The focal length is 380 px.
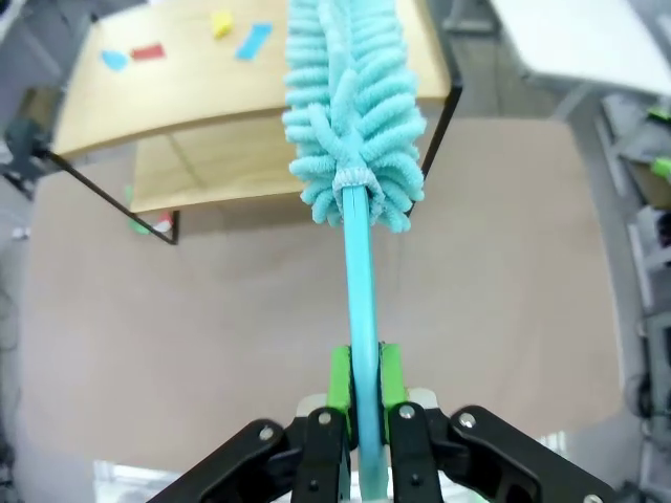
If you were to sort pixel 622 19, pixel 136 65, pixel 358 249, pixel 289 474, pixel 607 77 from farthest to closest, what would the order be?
pixel 622 19 → pixel 607 77 → pixel 136 65 → pixel 358 249 → pixel 289 474

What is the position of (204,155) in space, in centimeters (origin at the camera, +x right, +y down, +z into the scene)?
(-18.6, -14.1, 48.8)

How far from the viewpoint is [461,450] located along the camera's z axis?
90 mm

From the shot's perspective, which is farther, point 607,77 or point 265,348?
point 607,77

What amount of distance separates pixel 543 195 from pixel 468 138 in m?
0.18

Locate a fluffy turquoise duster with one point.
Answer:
(352,104)

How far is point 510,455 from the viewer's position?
0.08m

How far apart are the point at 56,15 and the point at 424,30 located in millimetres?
3467

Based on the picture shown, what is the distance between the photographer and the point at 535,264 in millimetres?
612

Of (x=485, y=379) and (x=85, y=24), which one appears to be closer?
(x=85, y=24)

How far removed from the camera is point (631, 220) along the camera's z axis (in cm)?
158.2

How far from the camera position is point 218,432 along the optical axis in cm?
55.0

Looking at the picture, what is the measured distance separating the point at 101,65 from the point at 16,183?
1936 mm

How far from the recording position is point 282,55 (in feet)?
1.02

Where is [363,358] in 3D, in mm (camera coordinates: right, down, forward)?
(8, 34, 127)

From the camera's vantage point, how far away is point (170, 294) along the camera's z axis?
604 millimetres

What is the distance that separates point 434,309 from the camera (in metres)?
0.60

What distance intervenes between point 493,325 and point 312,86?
0.55 meters
